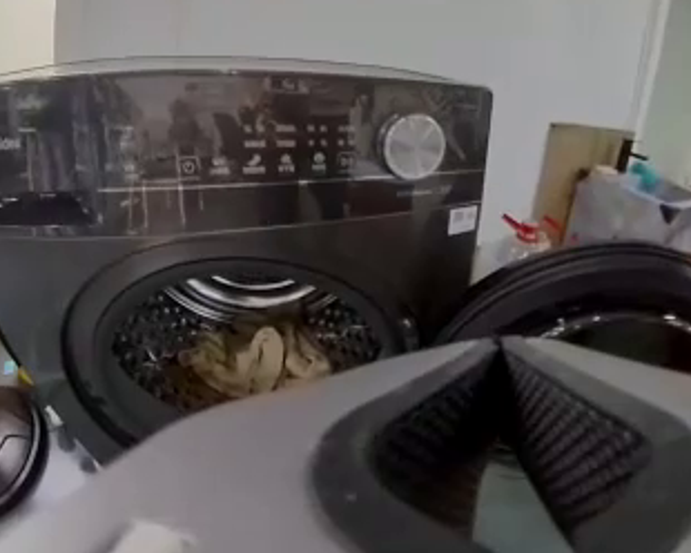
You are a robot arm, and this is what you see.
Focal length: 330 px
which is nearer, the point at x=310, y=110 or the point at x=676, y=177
the point at x=310, y=110

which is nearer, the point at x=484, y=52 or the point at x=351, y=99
the point at x=351, y=99

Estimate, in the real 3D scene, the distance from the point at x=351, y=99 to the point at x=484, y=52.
about 94.6 cm

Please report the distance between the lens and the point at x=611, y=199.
about 104.0 cm

